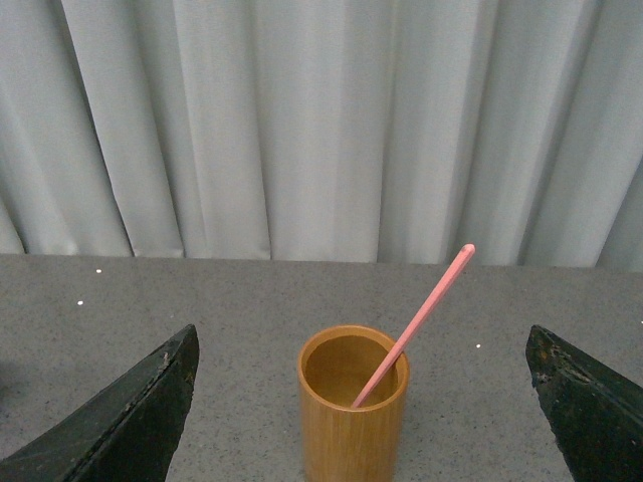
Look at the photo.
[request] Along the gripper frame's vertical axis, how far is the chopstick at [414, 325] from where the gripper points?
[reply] 0.116 meters down
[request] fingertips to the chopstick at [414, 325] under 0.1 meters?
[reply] No
